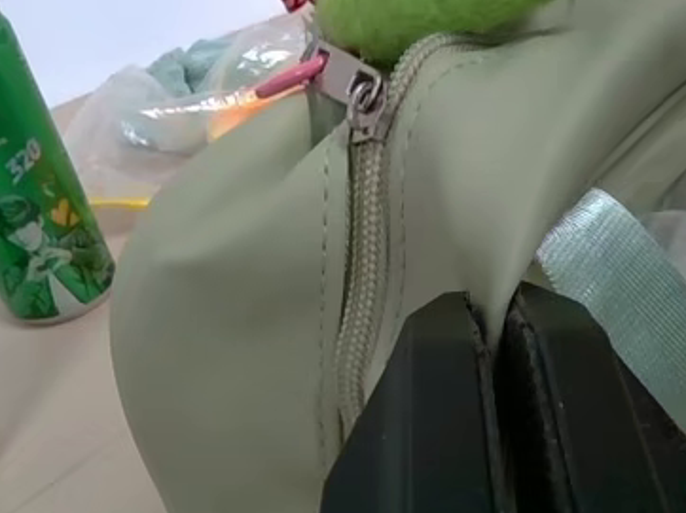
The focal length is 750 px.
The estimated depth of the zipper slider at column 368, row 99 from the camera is 0.124 m.
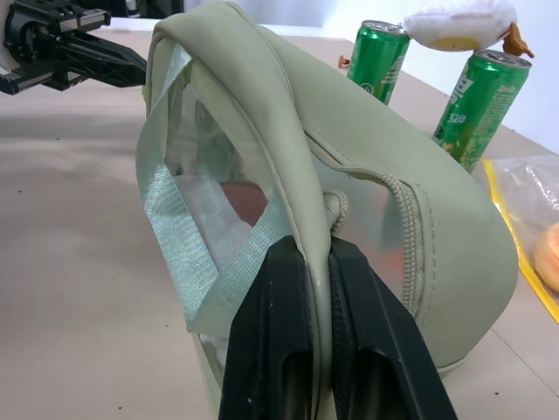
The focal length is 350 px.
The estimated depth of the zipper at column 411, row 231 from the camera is 0.088 m.
